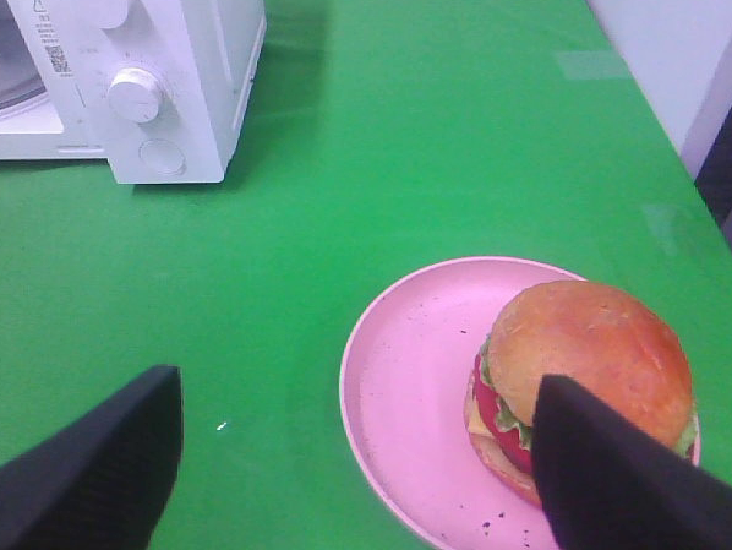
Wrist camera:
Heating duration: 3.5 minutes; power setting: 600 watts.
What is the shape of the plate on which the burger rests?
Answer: The plate is round.
From this vantage point, how far off is the pink round plate at column 407, row 404 (centimeters)? Format: JSON
Answer: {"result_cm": 39.8}
I'd like the distance from the camera to the spot at column 402, row 118. (in centimeters) Format: JSON
Answer: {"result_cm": 59.4}
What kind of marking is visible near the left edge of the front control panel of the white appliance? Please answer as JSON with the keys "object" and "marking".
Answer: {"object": "white appliance", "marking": "small dark square code-like pattern"}
Quick one: depth of the spot at column 5, row 425 (centimeters)? Format: JSON
Answer: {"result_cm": 39.8}
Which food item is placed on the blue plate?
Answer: The plate is pink rather than blue, and the food item on it is a burger.
Estimate how far from the lens the spot at column 26, row 442 is. (in centimeters) Format: JSON
Answer: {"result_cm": 39.1}
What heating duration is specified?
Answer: The specified heating duration is 3.5 minutes.
